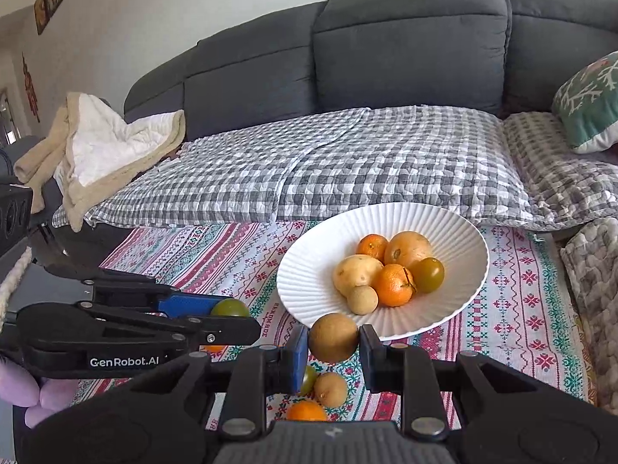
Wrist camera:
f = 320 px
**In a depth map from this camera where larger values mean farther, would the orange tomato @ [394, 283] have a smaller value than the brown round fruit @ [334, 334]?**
No.

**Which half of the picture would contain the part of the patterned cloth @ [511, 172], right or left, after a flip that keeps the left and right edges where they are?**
Right.

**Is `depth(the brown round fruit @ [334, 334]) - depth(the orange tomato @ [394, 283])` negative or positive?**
Negative.

